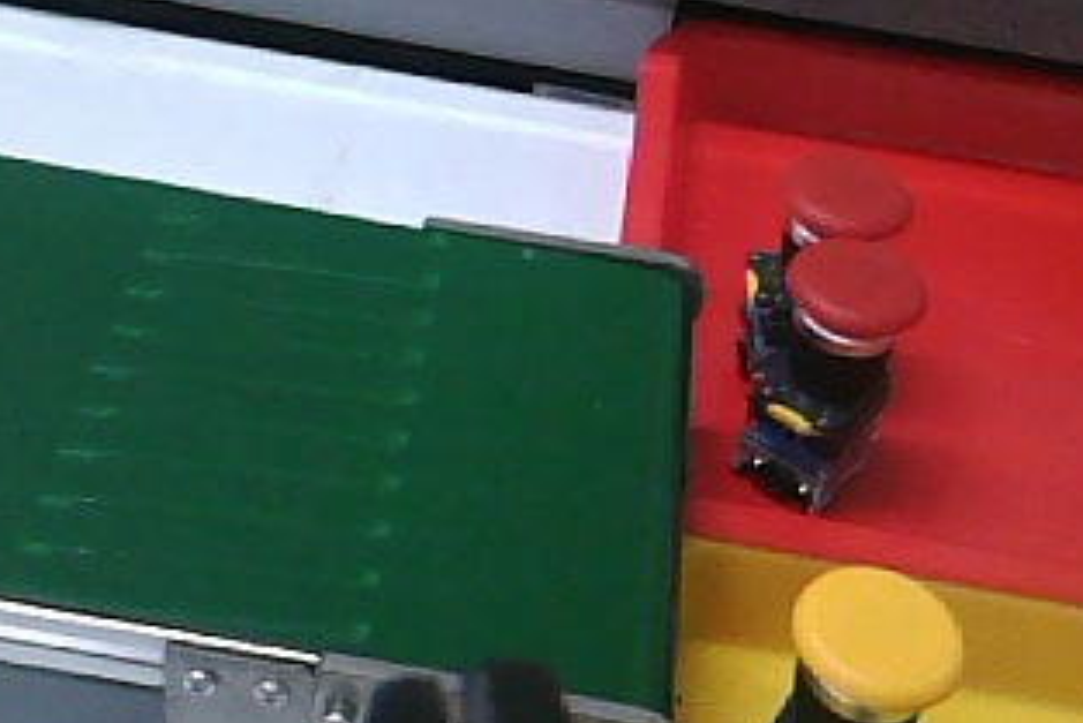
### depth of the red button at (839, 191)
Give it in m. Number only.
0.494

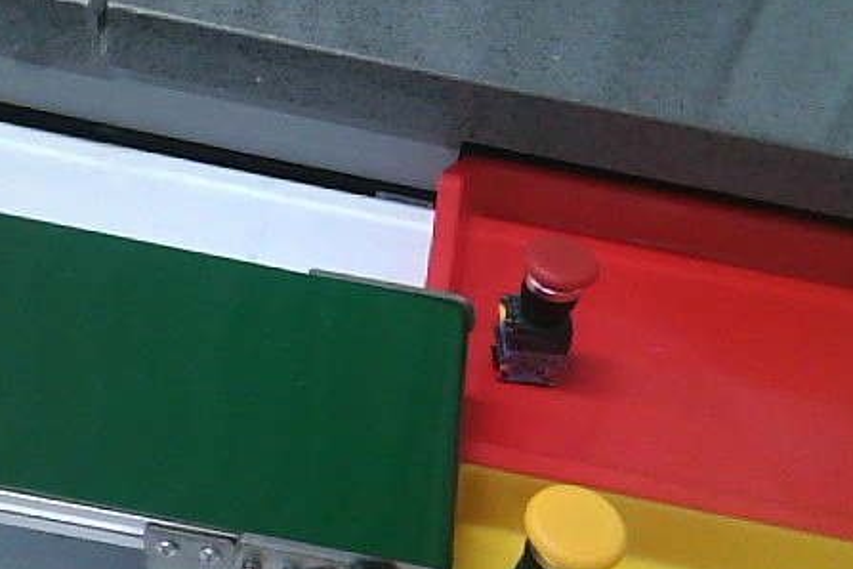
### depth of the yellow cap at (573, 527)
Give it in m. Number only.
0.345

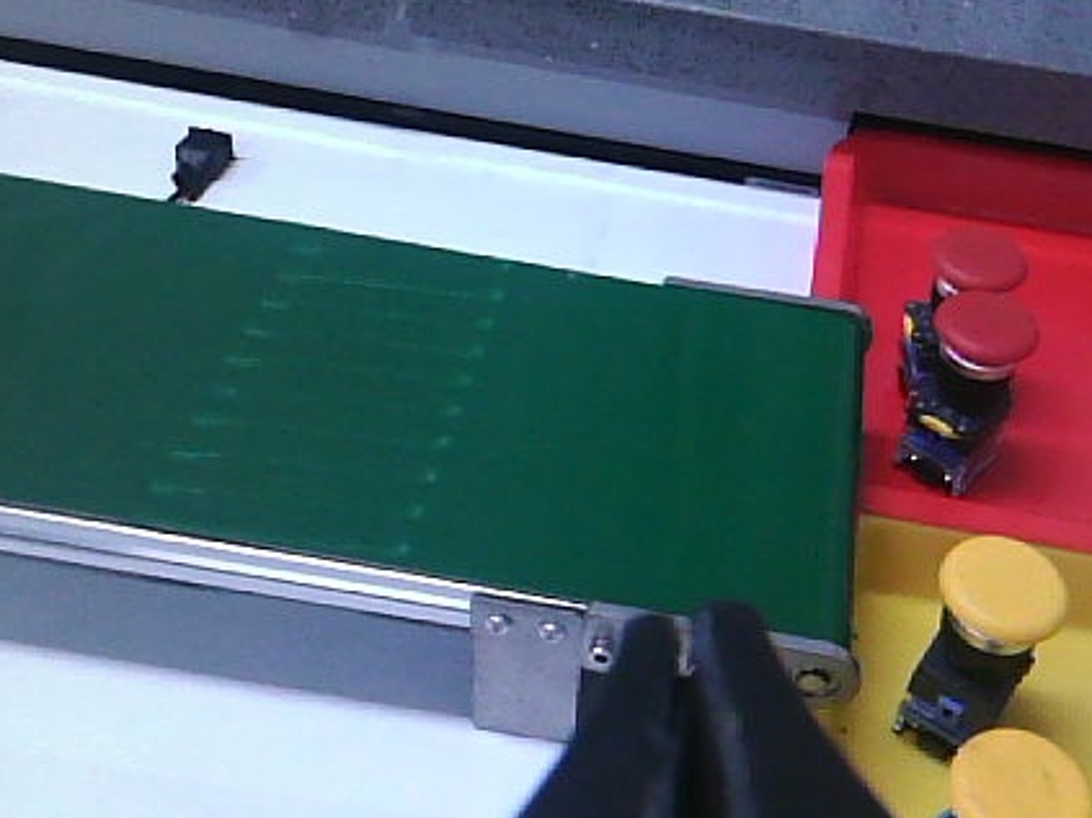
### depth of the yellow cap at (1023, 806)
Give it in m. Number only.
0.327

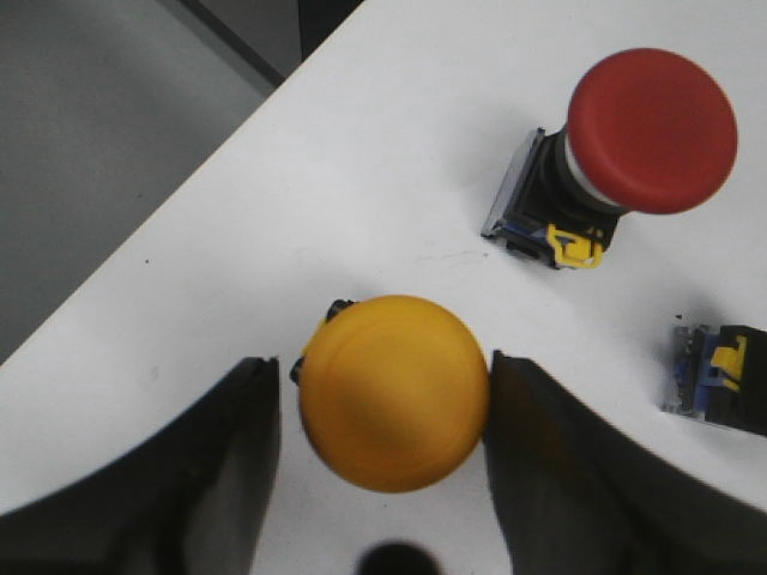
### depth of the yellow cap at (396, 389)
Give it in m. Number only.
0.116

